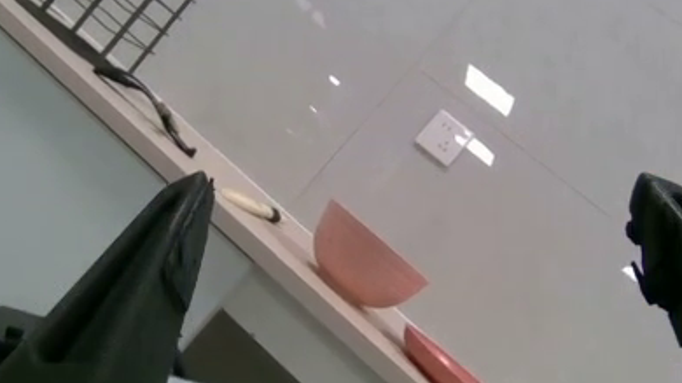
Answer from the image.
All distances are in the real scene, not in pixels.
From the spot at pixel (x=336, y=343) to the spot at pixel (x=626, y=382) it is 69.9 centimeters.
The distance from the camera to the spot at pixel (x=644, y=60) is 102.6 centimeters.
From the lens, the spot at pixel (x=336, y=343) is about 48.0 centimeters away.
